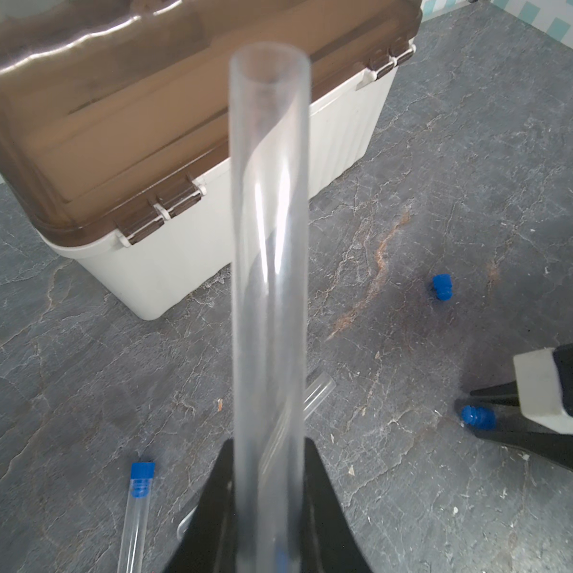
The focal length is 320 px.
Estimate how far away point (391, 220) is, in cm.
35.2
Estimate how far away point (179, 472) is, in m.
0.240
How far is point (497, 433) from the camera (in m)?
0.242
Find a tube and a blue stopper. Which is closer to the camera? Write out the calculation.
Tube: at (142, 470), depth ≈ 23.2 cm
Blue stopper: at (479, 416), depth ≈ 25.7 cm
Compare the depths: 23.2 < 25.7
Closer: tube
